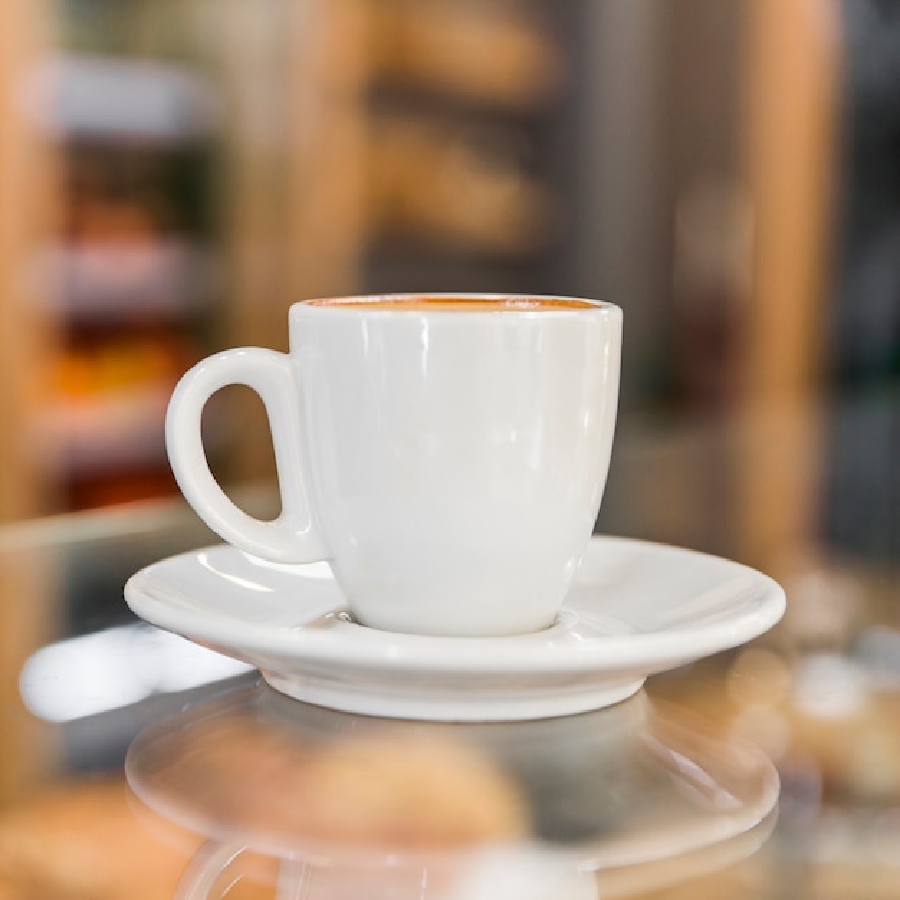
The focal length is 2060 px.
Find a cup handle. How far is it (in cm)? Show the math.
Location: (286, 444)
Edge pixels: (214, 355), (278, 559)
Span in pixels = √((278 - 214)² + (559 - 355)²) = 214 px
Physical span ≈ 4.1 cm
Distance from the camera = focal length · physical span / span in pixels = 2060 · 4.1 / 214 = 39.5 cm
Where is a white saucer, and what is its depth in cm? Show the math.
Location: (465, 675)
Edge pixels: (143, 617), (781, 611)
Span in pixels = √((781 - 143)² + (617 - 611)²) = 638 px
Physical span ≈ 11.2 cm
Distance from the camera = focal length · physical span / span in pixels = 2060 · 11.2 / 638 = 36.2 cm
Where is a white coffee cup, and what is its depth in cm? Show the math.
Location: (426, 450)
Edge pixels: (171, 455), (611, 446)
Span in pixels = √((611 - 171)² + (455 - 446)²) = 440 px
Physical span ≈ 8.2 cm
Distance from the camera = focal length · physical span / span in pixels = 2060 · 8.2 / 440 = 38.4 cm
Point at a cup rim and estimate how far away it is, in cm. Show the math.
Location: (463, 296)
Edge pixels: (291, 305), (618, 308)
Span in pixels = √((618 - 291)² + (308 - 305)²) = 327 px
Physical span ≈ 6.4 cm
Distance from the camera = focal length · physical span / span in pixels = 2060 · 6.4 / 327 = 40.3 cm
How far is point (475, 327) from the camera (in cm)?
37.3
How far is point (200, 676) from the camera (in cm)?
38.8
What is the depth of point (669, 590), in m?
0.418
